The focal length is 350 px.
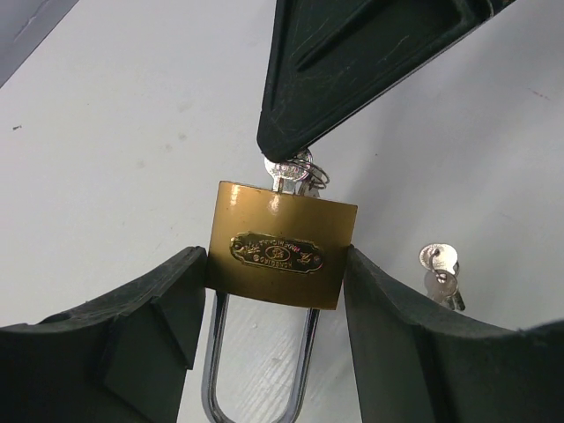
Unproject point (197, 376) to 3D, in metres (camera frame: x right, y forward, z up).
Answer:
(-0.063, 0.247, -0.117)

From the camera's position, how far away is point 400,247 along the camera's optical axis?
23.6cm

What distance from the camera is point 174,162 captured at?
30.8cm

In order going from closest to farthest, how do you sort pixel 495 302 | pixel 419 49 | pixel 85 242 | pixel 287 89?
1. pixel 419 49
2. pixel 287 89
3. pixel 495 302
4. pixel 85 242

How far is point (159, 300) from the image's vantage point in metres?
0.09

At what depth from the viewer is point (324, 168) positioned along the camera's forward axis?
0.880ft

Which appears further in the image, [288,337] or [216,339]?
[288,337]

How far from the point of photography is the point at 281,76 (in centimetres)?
12.3

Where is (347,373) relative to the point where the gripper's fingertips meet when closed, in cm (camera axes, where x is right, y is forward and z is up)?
(4.5, 7.3, -8.6)

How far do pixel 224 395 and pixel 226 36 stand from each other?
317mm

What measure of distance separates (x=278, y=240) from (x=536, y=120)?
218mm

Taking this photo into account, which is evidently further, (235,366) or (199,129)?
(199,129)

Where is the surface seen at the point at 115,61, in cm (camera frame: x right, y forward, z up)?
(-18.3, 36.8, 16.6)

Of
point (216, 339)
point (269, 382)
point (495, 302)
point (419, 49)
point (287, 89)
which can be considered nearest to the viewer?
point (419, 49)

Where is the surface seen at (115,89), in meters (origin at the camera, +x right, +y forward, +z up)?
(-0.177, 0.355, 0.130)

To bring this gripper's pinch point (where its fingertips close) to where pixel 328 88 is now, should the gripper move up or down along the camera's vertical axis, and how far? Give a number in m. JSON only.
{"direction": "up", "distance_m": 0.060}

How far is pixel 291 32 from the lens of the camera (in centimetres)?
11.7

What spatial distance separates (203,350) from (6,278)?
0.22 metres

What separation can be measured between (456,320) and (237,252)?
8.5cm

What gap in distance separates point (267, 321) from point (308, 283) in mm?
121

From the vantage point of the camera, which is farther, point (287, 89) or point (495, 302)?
point (495, 302)

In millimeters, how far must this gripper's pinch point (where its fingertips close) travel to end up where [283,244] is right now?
16

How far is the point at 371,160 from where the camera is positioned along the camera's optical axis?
260mm

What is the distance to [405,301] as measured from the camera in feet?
0.28

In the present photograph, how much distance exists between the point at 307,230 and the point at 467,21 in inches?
3.25

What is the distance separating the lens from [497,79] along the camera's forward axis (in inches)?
9.95

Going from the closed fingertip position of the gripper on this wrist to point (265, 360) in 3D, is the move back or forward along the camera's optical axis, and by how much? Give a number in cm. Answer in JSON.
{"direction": "forward", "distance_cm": 8.9}
